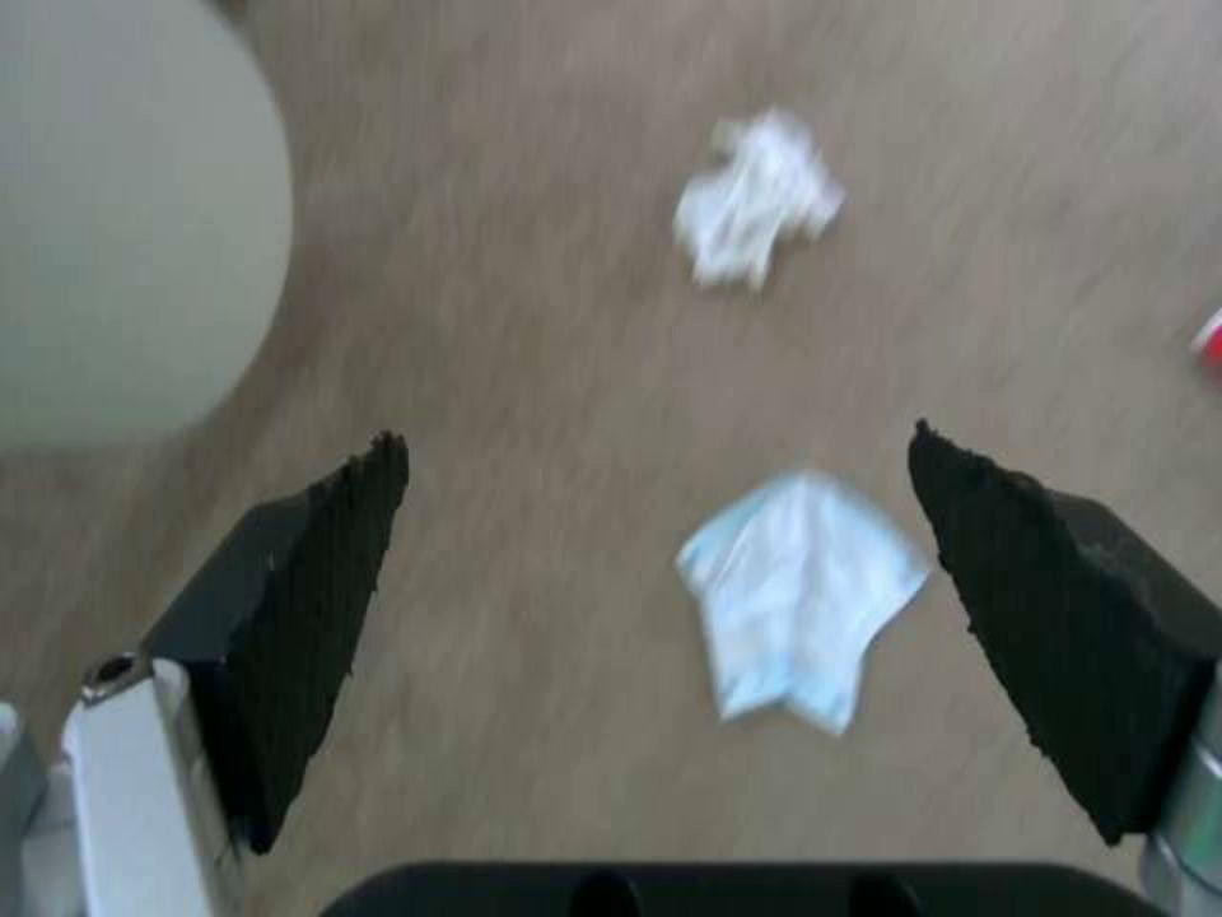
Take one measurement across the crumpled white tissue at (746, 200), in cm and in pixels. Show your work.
True size ≈ 11.6 cm
Opposite edges: (687, 253), (812, 142)
Size in pixels = √((812 − 687)² + (253 − 142)²) = 167 px
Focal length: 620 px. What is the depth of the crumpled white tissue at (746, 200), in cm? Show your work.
Distance from the camera = focal length × true size ÷ size in pixels = 620 × 11.6 ÷ 167 = 43.1 cm
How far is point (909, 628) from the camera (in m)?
0.356
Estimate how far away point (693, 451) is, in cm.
41.6
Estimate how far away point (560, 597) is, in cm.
40.9
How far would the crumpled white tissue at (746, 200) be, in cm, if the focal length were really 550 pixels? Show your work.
Distance from the camera = focal length × true size ÷ size in pixels = 550 × 11.6 ÷ 167 = 38.2 cm
